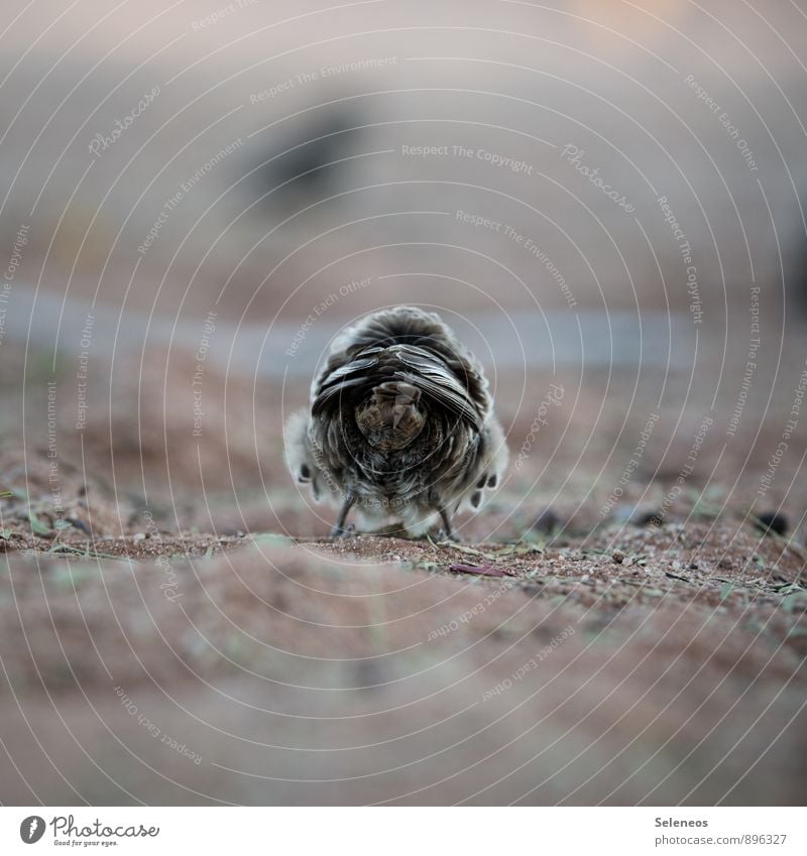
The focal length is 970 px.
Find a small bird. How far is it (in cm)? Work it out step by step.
Position in the image: (398, 425)
Edges: (396, 307), (413, 534)
Span in the image = sqrt((413 - 396)^2 + (534 - 307)^2) = 228 px
True span: about 9.5 cm
Distance from the camera = focal length * true span / span in the image = 970 * 9.5 / 228 = 40.4 cm
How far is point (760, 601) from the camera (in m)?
0.387
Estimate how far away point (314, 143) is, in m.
0.444
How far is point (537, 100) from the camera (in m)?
0.443
